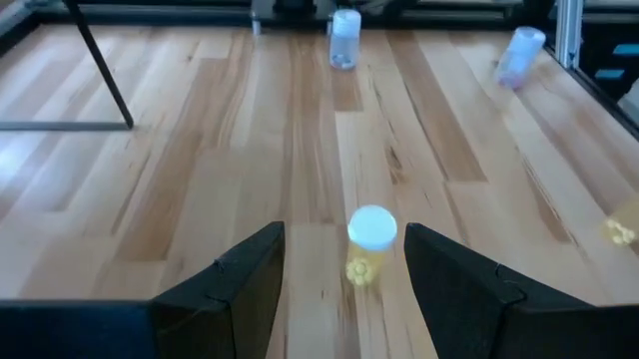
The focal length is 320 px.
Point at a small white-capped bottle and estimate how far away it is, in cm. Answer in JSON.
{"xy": [346, 18], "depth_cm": 37.2}
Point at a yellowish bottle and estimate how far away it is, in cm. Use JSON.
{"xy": [371, 224], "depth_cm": 18.4}
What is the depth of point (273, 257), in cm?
8.5
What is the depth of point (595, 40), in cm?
50.3
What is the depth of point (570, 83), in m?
0.408
